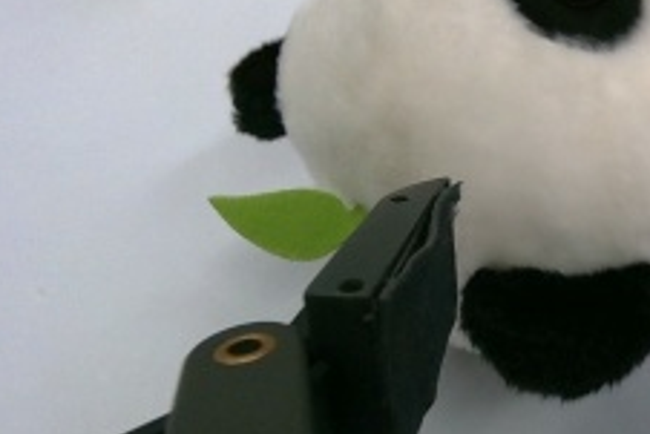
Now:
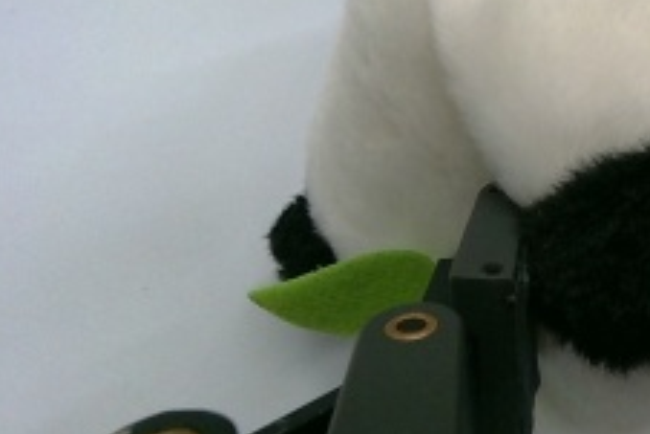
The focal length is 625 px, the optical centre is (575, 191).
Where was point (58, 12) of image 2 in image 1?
[102, 58]
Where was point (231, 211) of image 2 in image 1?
[266, 173]
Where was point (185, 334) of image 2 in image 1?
[248, 262]
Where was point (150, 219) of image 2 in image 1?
[204, 189]
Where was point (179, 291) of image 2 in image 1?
[237, 234]
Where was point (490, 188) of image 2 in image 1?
moved
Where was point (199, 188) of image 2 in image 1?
[238, 161]
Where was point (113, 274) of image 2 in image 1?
[184, 230]
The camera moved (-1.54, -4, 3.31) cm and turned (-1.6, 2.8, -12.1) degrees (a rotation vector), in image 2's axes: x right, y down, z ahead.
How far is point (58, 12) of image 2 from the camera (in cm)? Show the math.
In image 1: (102, 58)
Lens distortion: small
With the camera's turn undone = (102, 58) rotated by (1.6, -2.8, 12.1) degrees = (91, -70)
Parallax in y = -70 − 12 = -82 px
Pixels from centre = -70 − 191 = -261 px
Depth = (focal length × move down − pixels from centre × move ahead) / parallax = (625 × (-4) − (-261) × 3.31) / (-82) = (-2500 − (-863.91)) / (-82) = -1636.09 / (-82) = 20.0 cm
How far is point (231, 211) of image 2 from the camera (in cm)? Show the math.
In image 1: (266, 173)
Lens distortion: small
With the camera's turn undone = (266, 173) rotated by (1.6, -2.8, 12.1) degrees = (239, 85)
Parallax in y = 85 − 211 = -126 px
Pixels from centre = 85 − 191 = -106 px
Depth = (focal length × move down − pixels from centre × move ahead) / parallax = (625 × (-4) − (-106) × 3.31) / (-126) = (-2500 − (-350.86)) / (-126) = -2149.14 / (-126) = 17.1 cm
